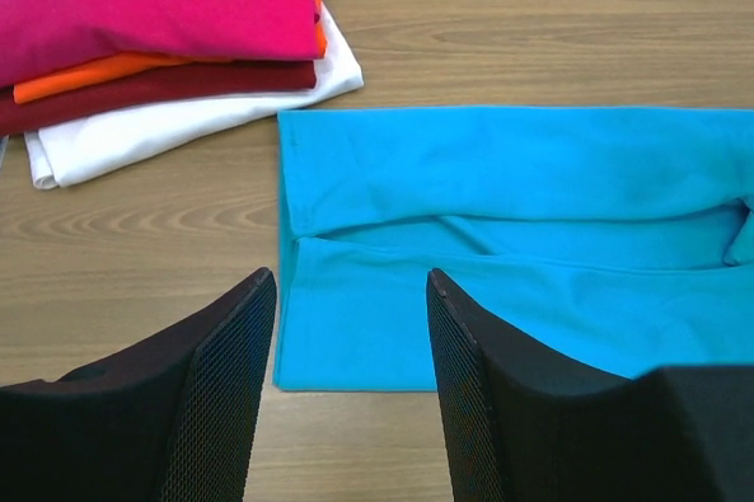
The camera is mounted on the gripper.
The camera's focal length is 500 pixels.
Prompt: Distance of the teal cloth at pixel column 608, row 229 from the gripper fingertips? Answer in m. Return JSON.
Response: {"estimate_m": 0.30}

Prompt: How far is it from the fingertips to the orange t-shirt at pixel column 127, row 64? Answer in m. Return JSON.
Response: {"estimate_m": 0.28}

